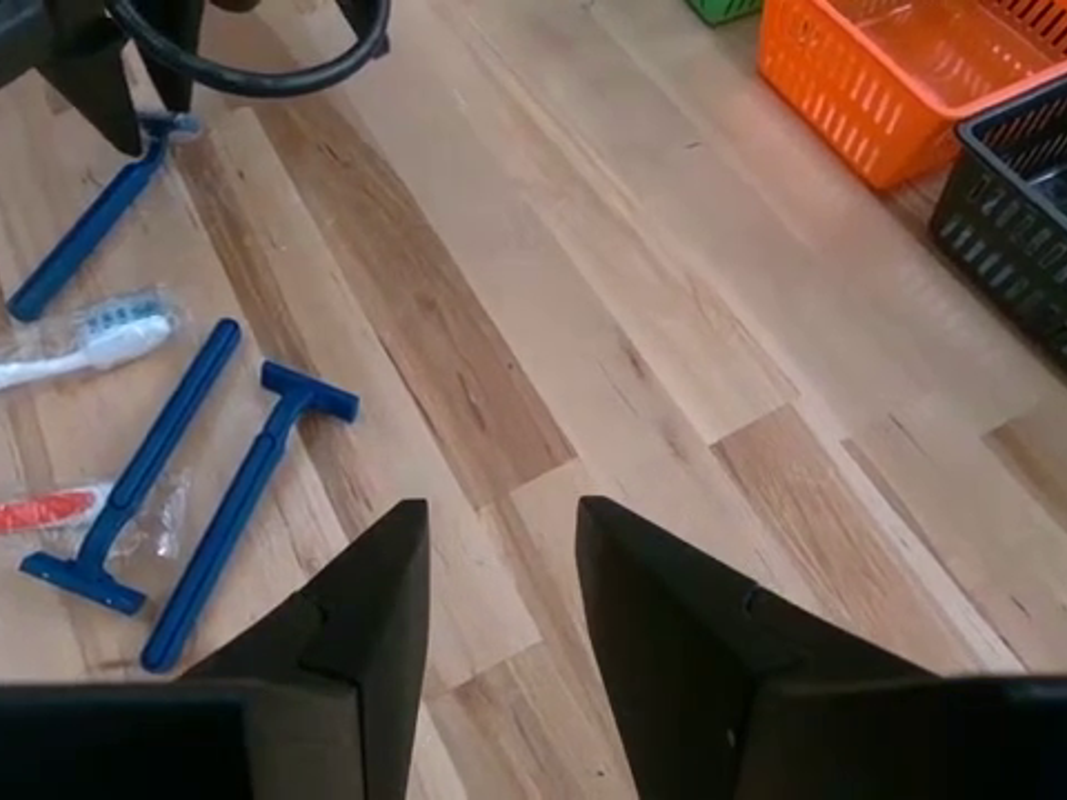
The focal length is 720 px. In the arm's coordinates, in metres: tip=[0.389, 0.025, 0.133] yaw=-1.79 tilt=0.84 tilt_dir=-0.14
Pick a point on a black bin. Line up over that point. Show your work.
Black bin: at (1050, 156)
Spot straight below the gripper: (517, 655)
Gap right in the picture ≈ 0.234 m
Gap up in the picture ≈ 0.198 m
Picture right, in the arm's axes = (cos(yaw), sin(yaw)) = (cos(-1.79), sin(-1.79)) = (-0.217, -0.976)
Picture up, in the arm's axes = (-sin(yaw), cos(yaw)) = (0.976, -0.217)
Move = gap right * picture right + gap up * picture up = 0.234 * (-0.217, -0.976) + 0.198 * (0.976, -0.217) = (0.142, -0.271) m
Target = tip + move = (0.389, 0.025) + (0.142, -0.271) = (0.531, -0.246) m
Length of the move = sqrt(0.142^2 + (-0.271)^2) = 0.306 m
Already lined up (within 0.02 m)? 0.306 >= 0.02, so no
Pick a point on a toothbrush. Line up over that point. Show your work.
Toothbrush: at (127, 325)
Spot straight below the gripper: (517, 655)
Gap right in the picture ≈ -0.148 m
Gap up in the picture ≈ 0.121 m
Picture right, in the arm's axes = (cos(yaw), sin(yaw)) = (cos(-1.79), sin(-1.79)) = (-0.217, -0.976)
Picture up, in the arm's axes = (-sin(yaw), cos(yaw)) = (0.976, -0.217)
Move = gap right * picture right + gap up * picture up = -0.148 * (-0.217, -0.976) + 0.121 * (0.976, -0.217) = (0.150, 0.118) m
Target = tip + move = (0.389, 0.025) + (0.150, 0.118) = (0.539, 0.143) m
Length of the move = sqrt(0.150^2 + 0.118^2) = 0.191 m
Already lined up (within 0.02 m)? 0.191 >= 0.02, so no
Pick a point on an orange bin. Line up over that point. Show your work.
Orange bin: at (888, 67)
Spot straight below the gripper: (517, 655)
Gap right in the picture ≈ 0.149 m
Gap up in the picture ≈ 0.202 m
Picture right, in the arm's axes = (cos(yaw), sin(yaw)) = (cos(-1.79), sin(-1.79)) = (-0.217, -0.976)
Picture up, in the arm's axes = (-sin(yaw), cos(yaw)) = (0.976, -0.217)
Move = gap right * picture right + gap up * picture up = 0.149 * (-0.217, -0.976) + 0.202 * (0.976, -0.217) = (0.165, -0.189) m
Target = tip + move = (0.389, 0.025) + (0.165, -0.189) = (0.554, -0.164) m
Length of the move = sqrt(0.165^2 + (-0.189)^2) = 0.251 m
Already lined up (within 0.02 m)? 0.251 >= 0.02, so no
